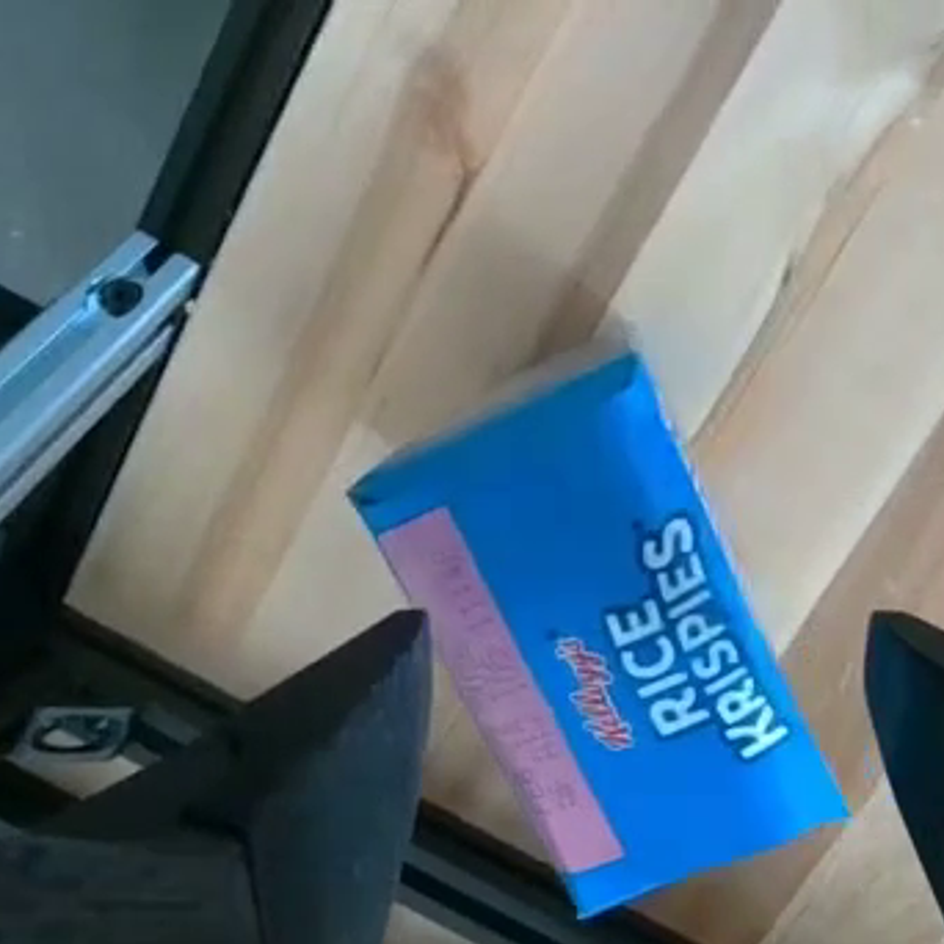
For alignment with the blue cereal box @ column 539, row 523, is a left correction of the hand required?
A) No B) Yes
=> B
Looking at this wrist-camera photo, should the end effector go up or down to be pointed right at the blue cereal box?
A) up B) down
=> A
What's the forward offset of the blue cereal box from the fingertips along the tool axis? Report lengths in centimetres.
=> 0.8 cm
